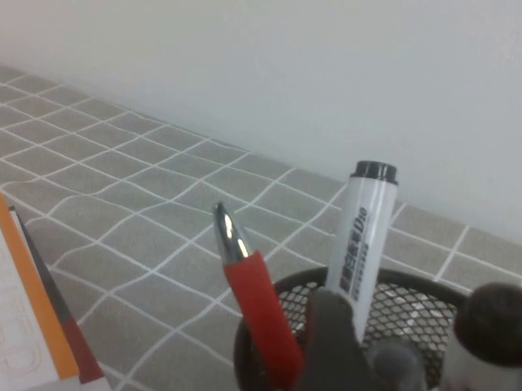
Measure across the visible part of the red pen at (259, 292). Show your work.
Real size ≈ 1.1 cm
Edges: (238, 302), (273, 287)
Size in pixels = √((273 − 238)² + (302 − 287)²) = 38 px
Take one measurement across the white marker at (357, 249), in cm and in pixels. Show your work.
Real size ≈ 1.5 cm
Edges: (334, 244), (381, 255)
Size in pixels = √((381 − 334)² + (255 − 244)²) = 48 px
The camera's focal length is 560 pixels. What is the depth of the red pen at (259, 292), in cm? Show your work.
Depth = focal length × real size / size in pixels = 560 × 1.1 / 38 = 16.2 cm
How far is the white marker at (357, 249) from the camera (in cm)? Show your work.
Depth = focal length × real size / size in pixels = 560 × 1.5 / 48 = 17.5 cm
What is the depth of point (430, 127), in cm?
43.0
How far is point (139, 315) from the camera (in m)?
0.316
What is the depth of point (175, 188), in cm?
44.3
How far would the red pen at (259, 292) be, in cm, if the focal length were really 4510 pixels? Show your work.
Depth = focal length × real size / size in pixels = 4510 × 1.1 / 38 = 130.6 cm
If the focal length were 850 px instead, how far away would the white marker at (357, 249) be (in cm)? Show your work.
Depth = focal length × real size / size in pixels = 850 × 1.5 / 48 = 26.6 cm
